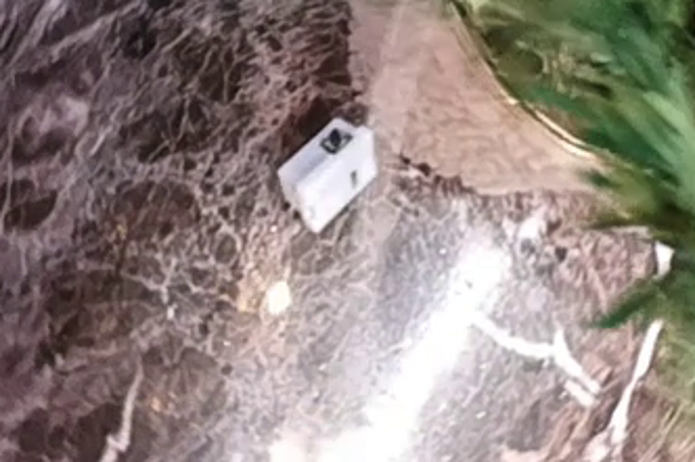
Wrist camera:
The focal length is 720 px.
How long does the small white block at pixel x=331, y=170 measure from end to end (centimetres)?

3.3

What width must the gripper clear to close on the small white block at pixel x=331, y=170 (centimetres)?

2.0

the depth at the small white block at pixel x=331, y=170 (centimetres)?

21.0

